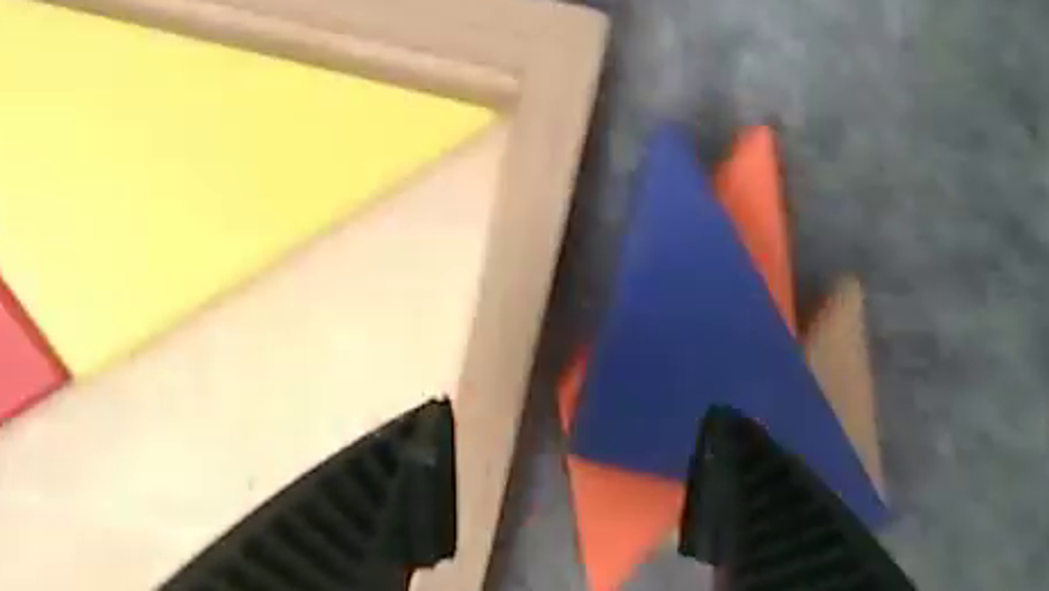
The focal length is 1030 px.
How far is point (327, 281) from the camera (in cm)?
15.2
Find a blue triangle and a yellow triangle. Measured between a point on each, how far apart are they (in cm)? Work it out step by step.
Blue triangle: at (692, 338), depth ≈ 14.2 cm
Yellow triangle: at (131, 167), depth ≈ 14.1 cm
Difference in the image plane ≈ 8.0 cm
Depth difference = 14.2 − 14.1 = 0.1 cm
Total distance = √(difference in the image plane² + depth difference²) = √(8.0² + 0.1²) = 8.0 cm
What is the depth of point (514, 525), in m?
0.163
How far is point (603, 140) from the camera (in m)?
0.153
